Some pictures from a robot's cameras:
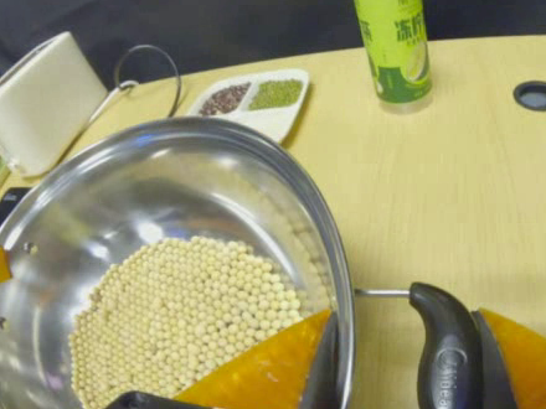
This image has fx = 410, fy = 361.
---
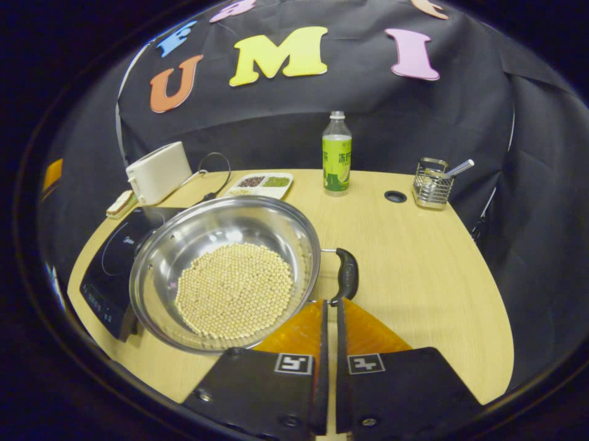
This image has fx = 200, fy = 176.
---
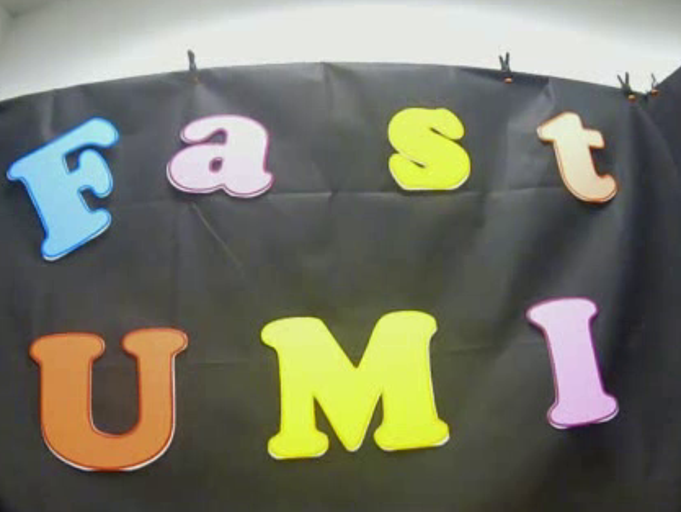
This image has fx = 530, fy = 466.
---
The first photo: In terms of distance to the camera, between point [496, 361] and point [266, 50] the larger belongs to point [266, 50].
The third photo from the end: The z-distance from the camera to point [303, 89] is 0.46 meters.
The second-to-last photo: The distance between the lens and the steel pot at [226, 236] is 0.33 meters.
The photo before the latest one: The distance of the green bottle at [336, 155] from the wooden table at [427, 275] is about 0.31 meters.
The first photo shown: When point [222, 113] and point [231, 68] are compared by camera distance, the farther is point [231, 68].
